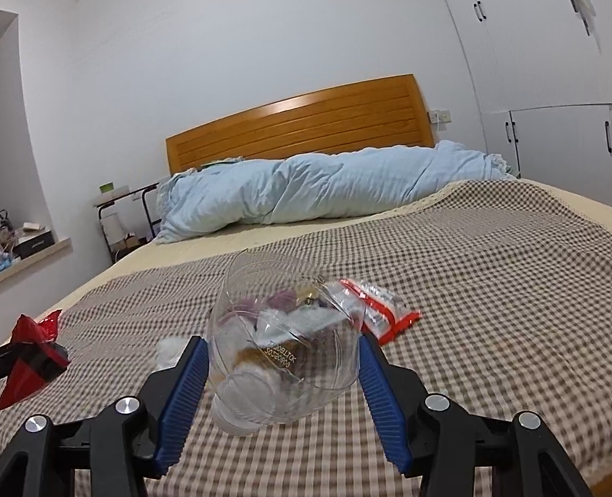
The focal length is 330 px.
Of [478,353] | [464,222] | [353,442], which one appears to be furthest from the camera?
[464,222]

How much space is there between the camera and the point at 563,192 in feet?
2.204

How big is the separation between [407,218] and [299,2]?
74.00 inches

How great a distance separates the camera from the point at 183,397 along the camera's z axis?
81mm

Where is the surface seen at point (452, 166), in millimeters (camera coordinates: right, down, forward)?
(460, -255, 937)

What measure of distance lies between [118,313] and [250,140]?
5.240 feet

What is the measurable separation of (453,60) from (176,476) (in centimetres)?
249.1

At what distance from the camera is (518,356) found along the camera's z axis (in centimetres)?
28.6

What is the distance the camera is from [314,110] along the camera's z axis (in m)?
1.960

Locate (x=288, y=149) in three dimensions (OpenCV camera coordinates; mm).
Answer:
(-105, -631, 2031)

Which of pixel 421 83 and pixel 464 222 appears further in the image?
pixel 421 83

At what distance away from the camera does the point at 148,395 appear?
2.97 inches

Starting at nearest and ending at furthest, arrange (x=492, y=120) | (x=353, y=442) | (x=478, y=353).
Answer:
(x=353, y=442)
(x=478, y=353)
(x=492, y=120)

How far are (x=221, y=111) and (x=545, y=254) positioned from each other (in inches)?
81.99

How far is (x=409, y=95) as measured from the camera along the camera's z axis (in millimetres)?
1885

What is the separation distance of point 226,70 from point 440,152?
1.634 metres

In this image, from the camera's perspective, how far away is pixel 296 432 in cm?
26.9

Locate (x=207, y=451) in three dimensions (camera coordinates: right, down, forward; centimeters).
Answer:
(-9.0, 19.0, 25.7)

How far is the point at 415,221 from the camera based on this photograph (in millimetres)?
827

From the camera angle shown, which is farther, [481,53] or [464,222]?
[481,53]

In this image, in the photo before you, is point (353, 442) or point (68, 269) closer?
point (353, 442)

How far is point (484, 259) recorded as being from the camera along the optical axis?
51.5 cm

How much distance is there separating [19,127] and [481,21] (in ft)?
9.516
